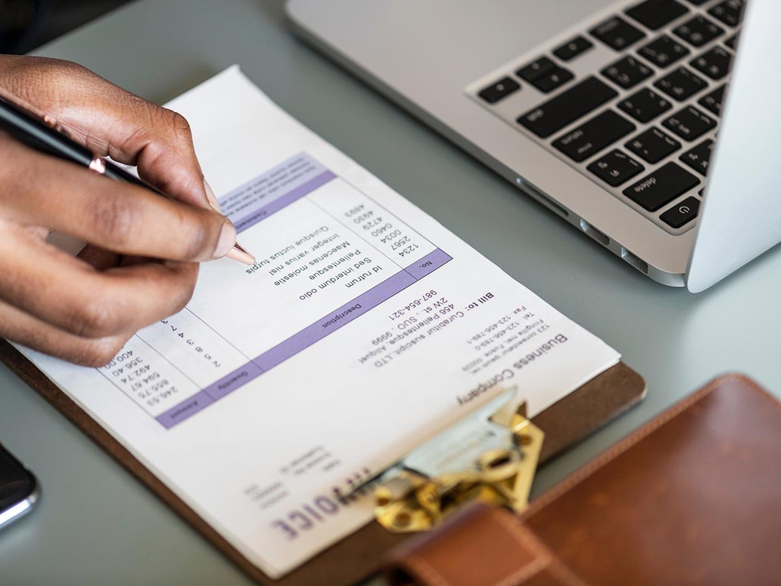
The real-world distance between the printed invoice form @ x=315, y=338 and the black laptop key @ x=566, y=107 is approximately 15.2 cm.
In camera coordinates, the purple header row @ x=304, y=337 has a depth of 51.6 cm.
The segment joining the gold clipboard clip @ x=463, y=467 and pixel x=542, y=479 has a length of 3.2 cm.
